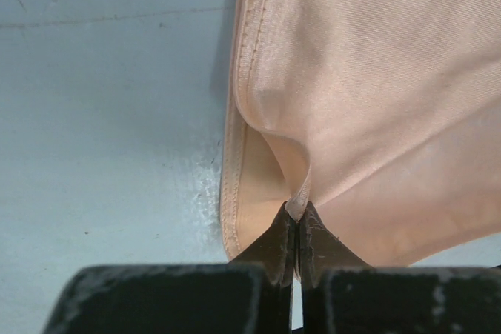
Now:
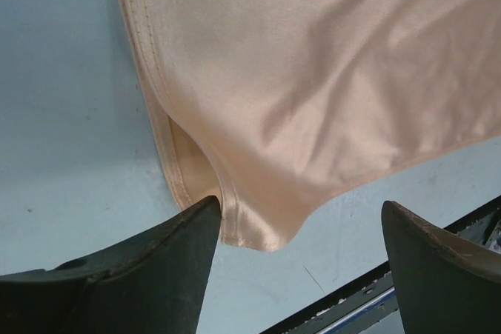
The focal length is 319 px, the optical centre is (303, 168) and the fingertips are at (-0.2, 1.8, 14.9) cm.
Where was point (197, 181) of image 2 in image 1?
[249, 222]
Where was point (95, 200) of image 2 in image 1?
[148, 230]
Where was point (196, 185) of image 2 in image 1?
[246, 228]
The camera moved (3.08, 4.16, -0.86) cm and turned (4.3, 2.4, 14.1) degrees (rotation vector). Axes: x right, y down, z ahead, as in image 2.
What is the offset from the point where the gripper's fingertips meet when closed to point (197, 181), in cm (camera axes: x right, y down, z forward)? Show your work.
Match in image 1: (249, 222)
Lens distortion: small
Corrected for the turn = (249, 222) rotated by (-4.3, -2.4, -14.1) degrees = (252, 261)
Shift in y = 261 − 181 = 80 px
Pixels from centre = 261 − 168 = 93 px
Depth = (focal length × move down − pixels from centre × move ahead) / shift = (319 × 4.16 − 93 × (-0.86)) / 80 = (1327.04 − (-79.98)) / 80 = 1407.02 / 80 = 17.6 cm
Right of the camera = (x − centre x) × depth / focal length = (197 − 303) × 17.6 / 319 = -5.8 cm
Down from the camera = (y − centre y) × depth / focal length = (181 − 168) × 17.6 / 319 = 0.7 cm
From the fingertips = (right, down, depth) − fingertips = (-5.8, 0.7, 17.6) − (-0.2, 1.8, 14.9) = (-5.6, -1.1, 2.7) cm
Would the fingertips close on that exact spot? no
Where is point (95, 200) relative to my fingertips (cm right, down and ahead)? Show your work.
Match in image 1: (148, 230)
Lens distortion: small
Corrected for the turn = (148, 230) rotated by (-4.3, -2.4, -14.1) degrees = (151, 296)
Shift in y = 296 − 200 = 96 px
Pixels from centre = 296 − 168 = 128 px
Depth = (focal length × move down − pixels from centre × move ahead) / shift = (319 × 4.16 − 128 × (-0.86)) / 96 = (1327.04 − (-110.08)) / 96 = 1437.12 / 96 = 15.0 cm
Right of the camera = (x − centre x) × depth / focal length = (95 − 303) × 15.0 / 319 = -9.8 cm
Down from the camera = (y − centre y) × depth / focal length = (200 − 168) × 15.0 / 319 = 1.5 cm
From the fingertips = (right, down, depth) − fingertips = (-9.8, 1.5, 15.0) − (-0.2, 1.8, 14.9) = (-9.6, -0.3, 0.1) cm
Would the fingertips close on that exact spot? no
